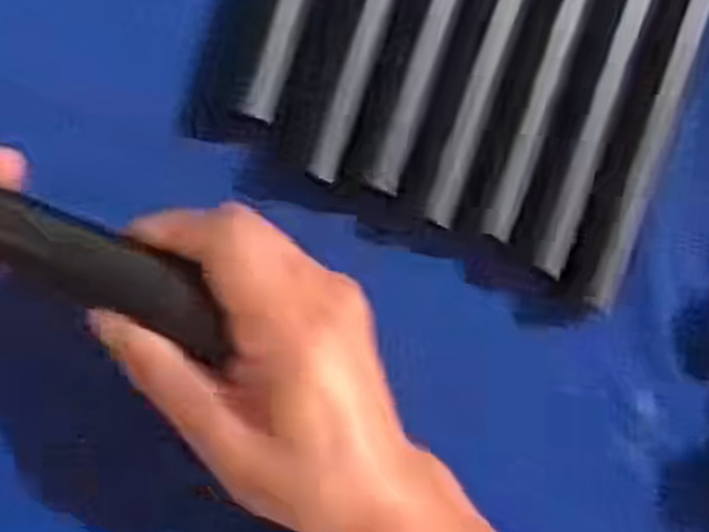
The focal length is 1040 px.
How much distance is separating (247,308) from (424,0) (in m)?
0.163

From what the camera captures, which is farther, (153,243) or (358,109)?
(358,109)

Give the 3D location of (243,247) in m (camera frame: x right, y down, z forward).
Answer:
(-0.037, -0.006, 0.339)

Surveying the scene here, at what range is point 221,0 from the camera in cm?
41.4

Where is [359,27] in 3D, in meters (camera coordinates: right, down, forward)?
(0.002, -0.094, 0.418)

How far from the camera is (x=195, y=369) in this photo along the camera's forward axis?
0.350 meters

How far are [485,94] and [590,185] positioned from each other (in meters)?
0.056

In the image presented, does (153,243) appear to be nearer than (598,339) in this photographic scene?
Yes

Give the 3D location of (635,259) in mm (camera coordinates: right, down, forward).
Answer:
(116, -2, 438)

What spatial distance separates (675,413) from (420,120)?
163mm

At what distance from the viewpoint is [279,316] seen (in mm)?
329

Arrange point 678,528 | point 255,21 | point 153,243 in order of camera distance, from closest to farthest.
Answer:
point 153,243
point 255,21
point 678,528

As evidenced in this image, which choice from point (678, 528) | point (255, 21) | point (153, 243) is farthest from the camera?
point (678, 528)

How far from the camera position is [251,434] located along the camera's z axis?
0.347 m

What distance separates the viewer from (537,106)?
424mm

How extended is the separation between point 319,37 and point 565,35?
99 millimetres

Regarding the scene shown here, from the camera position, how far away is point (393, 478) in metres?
0.372

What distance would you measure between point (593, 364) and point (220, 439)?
171 millimetres

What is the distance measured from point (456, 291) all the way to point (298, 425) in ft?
0.407

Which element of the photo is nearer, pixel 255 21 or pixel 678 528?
pixel 255 21

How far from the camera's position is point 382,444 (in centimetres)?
37.3

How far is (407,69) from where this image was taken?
1.372 ft

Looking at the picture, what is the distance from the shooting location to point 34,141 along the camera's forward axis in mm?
417
